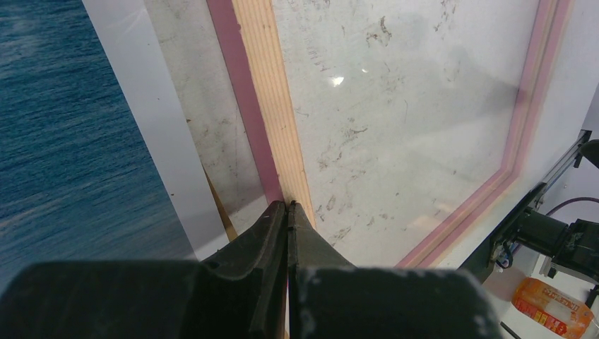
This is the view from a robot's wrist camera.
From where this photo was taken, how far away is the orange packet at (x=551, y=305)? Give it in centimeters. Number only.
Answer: 76.7
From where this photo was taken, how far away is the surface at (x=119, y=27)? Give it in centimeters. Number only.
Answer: 9.5
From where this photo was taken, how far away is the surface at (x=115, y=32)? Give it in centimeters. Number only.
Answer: 9.5
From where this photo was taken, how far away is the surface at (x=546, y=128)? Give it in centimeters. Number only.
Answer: 44.3
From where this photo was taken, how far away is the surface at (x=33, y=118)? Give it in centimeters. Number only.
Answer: 9.0
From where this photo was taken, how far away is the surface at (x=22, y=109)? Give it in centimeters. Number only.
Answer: 8.8
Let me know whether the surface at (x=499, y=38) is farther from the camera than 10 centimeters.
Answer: yep
